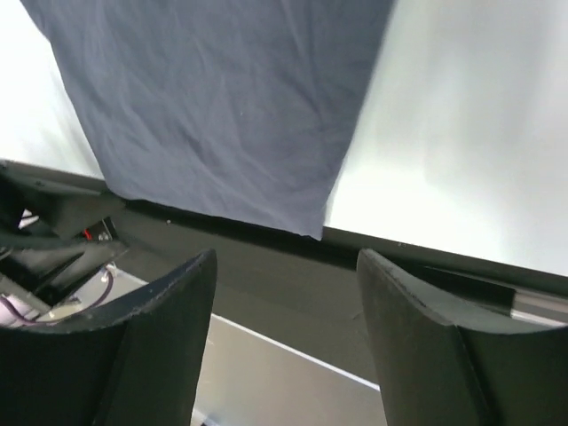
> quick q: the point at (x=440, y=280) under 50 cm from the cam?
yep
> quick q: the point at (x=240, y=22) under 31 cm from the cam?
yep
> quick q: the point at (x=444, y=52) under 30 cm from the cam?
yep
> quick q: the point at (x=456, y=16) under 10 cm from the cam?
nope
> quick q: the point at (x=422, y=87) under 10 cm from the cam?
nope
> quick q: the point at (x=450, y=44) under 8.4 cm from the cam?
nope
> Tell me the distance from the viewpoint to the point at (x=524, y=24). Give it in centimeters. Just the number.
14.2
